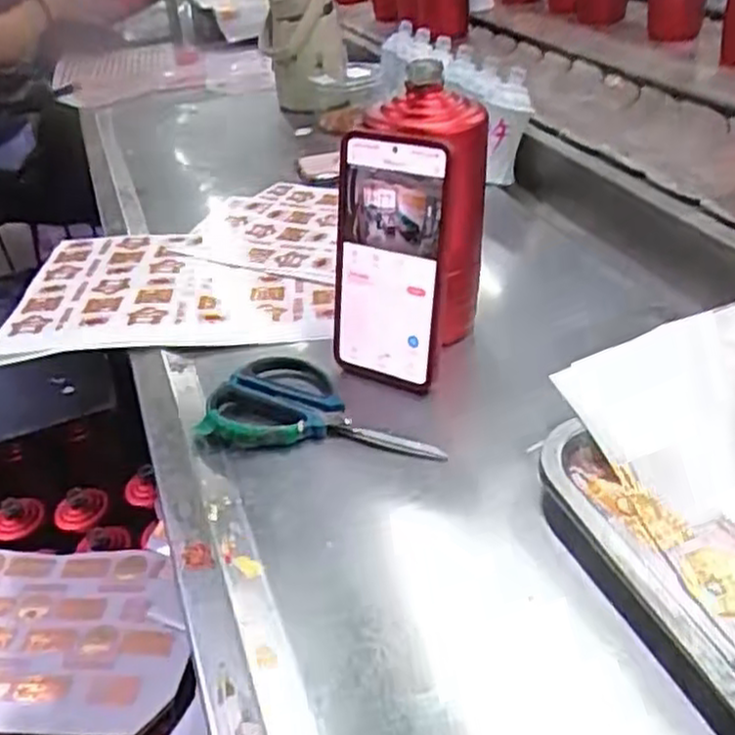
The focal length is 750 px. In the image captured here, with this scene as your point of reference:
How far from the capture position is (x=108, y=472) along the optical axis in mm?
1255

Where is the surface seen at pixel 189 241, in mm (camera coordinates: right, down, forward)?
(-176, -124, 745)

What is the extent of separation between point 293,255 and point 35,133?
95.9 cm

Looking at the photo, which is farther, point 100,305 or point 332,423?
point 100,305

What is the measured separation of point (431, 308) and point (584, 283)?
0.233 metres

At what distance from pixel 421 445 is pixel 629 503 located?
12.8cm

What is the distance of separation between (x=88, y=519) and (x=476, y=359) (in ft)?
2.325

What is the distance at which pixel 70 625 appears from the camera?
869 millimetres

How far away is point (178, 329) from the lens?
0.605 metres

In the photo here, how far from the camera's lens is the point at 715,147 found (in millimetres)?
836

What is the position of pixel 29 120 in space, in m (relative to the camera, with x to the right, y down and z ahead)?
(-0.627, -0.458, 1.401)

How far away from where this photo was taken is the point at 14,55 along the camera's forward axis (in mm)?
1324

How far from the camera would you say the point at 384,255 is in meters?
0.504

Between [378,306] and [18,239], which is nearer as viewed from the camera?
[378,306]

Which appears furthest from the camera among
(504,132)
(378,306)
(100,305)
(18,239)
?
(18,239)

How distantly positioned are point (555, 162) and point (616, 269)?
0.232 m

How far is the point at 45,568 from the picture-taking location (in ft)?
3.100

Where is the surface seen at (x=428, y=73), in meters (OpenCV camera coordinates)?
(0.041, -0.198, 0.507)

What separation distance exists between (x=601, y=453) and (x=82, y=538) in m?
0.771

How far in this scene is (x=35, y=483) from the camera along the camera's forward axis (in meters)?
1.250

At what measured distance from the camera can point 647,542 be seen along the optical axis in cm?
40.0

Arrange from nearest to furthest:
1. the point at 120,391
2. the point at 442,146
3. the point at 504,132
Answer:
the point at 442,146 < the point at 504,132 < the point at 120,391

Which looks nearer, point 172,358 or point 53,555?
point 172,358
